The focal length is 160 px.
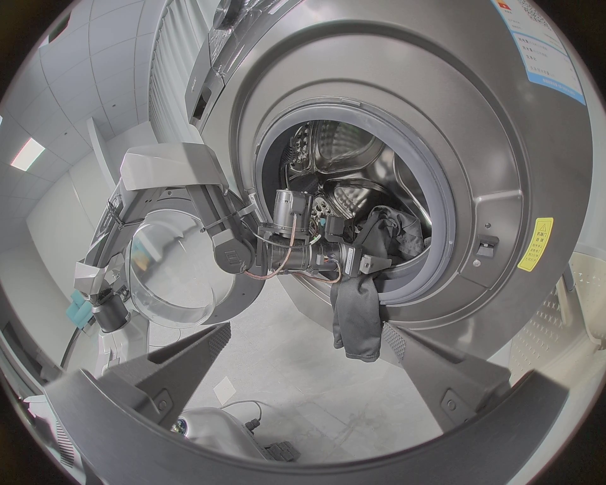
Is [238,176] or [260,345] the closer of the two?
[238,176]

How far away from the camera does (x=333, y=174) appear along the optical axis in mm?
502

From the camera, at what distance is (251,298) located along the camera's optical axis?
43.3 cm

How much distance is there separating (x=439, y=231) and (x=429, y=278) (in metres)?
0.07

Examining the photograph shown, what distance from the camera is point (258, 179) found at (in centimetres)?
27.9

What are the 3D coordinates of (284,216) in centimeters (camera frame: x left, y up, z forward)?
(2.6, 3.5, 21.8)

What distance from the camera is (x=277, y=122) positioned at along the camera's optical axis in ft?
0.56

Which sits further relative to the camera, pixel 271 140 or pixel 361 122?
pixel 271 140

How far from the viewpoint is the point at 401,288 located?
8.34 inches

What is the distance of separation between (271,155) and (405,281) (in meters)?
0.29

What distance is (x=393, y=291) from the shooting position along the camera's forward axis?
23.0 centimetres

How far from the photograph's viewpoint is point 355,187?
1.573 ft

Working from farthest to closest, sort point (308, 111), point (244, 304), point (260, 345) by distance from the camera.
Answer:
1. point (260, 345)
2. point (244, 304)
3. point (308, 111)

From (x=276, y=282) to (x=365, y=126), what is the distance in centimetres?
89.0

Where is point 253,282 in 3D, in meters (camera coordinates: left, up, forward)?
(0.131, -0.103, 0.409)

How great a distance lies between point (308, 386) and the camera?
1.366ft

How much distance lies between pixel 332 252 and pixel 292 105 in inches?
8.02

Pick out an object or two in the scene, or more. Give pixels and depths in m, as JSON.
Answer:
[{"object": "garment", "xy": [356, 310], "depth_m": 0.270}]
